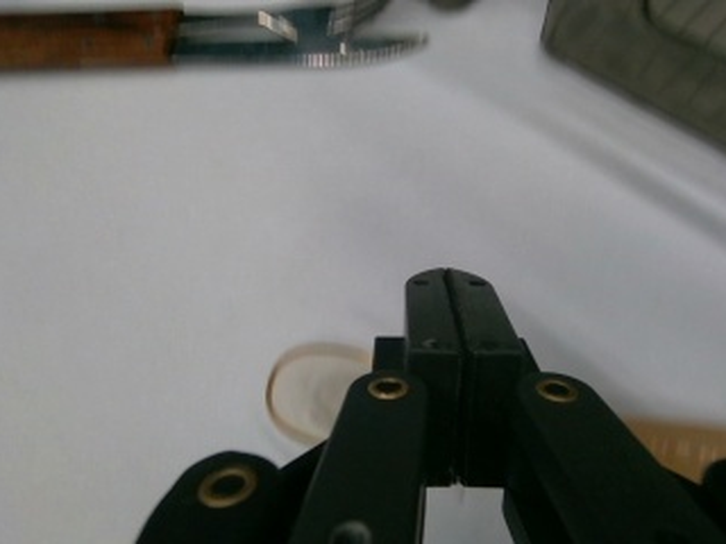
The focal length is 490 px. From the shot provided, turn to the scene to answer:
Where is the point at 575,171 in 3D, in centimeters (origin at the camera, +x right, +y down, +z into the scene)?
(7.3, -3.5, 16.6)

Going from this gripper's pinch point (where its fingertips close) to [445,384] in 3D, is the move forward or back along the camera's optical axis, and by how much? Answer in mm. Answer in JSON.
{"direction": "back", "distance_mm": 38}

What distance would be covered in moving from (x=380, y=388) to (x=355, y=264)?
94mm

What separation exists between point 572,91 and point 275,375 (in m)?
0.148

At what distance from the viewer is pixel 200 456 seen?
14.3 cm

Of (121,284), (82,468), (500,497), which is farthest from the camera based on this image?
(121,284)

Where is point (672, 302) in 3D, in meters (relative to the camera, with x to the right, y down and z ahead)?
(0.093, 0.009, 0.141)

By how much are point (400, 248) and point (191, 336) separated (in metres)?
0.072

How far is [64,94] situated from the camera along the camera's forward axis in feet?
0.721

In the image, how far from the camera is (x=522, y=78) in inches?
7.33

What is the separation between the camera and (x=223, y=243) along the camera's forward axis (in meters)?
0.174

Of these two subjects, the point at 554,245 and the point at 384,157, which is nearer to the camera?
the point at 554,245

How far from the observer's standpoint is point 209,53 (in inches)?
8.18

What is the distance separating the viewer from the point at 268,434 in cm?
14.3

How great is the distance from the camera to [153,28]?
21.4cm

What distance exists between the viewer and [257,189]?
7.15 inches

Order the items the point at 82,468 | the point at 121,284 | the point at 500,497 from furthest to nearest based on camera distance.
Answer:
the point at 121,284 > the point at 82,468 > the point at 500,497

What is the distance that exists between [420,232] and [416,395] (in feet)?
0.336

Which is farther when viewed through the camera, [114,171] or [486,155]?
[114,171]

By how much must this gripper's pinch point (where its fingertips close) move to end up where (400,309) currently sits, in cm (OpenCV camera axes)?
(-0.4, 0.5, 4.2)

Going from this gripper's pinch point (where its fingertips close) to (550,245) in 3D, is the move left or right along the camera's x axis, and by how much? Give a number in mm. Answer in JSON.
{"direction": "right", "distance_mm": 44}

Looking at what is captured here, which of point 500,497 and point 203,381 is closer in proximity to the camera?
point 500,497

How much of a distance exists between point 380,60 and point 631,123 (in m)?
0.100

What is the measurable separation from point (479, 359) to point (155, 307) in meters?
0.128

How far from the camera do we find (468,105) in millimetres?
184

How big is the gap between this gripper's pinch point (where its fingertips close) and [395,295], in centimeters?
4.5

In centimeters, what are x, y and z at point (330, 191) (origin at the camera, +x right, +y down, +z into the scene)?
(-1.1, -2.9, 17.7)
